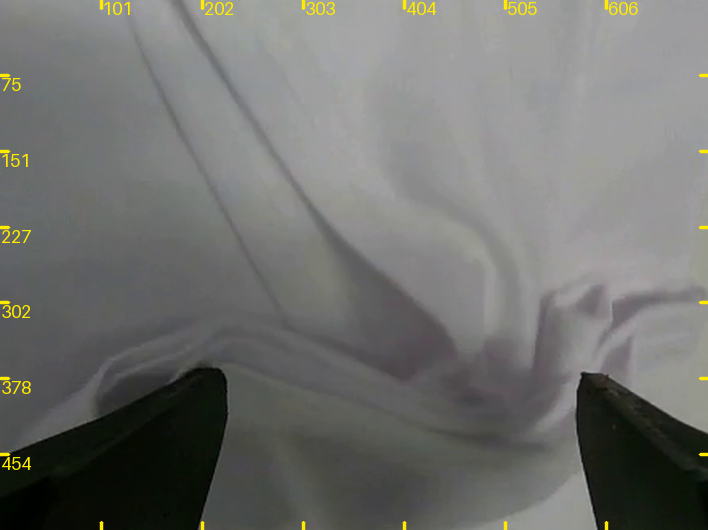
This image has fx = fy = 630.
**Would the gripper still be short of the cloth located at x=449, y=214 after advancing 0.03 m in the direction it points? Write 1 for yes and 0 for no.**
1

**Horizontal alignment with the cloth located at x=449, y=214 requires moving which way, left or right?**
right

